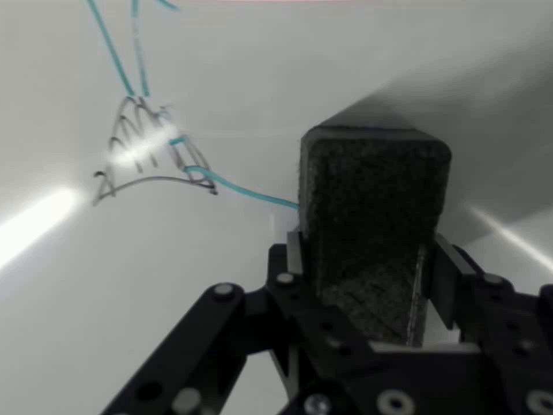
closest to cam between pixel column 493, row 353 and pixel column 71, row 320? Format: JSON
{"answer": "pixel column 493, row 353"}
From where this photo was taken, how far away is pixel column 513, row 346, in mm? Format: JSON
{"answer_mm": 86}
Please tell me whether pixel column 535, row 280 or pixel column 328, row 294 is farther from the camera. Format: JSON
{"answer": "pixel column 535, row 280"}
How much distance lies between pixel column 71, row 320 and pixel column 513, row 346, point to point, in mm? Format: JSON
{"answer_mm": 180}
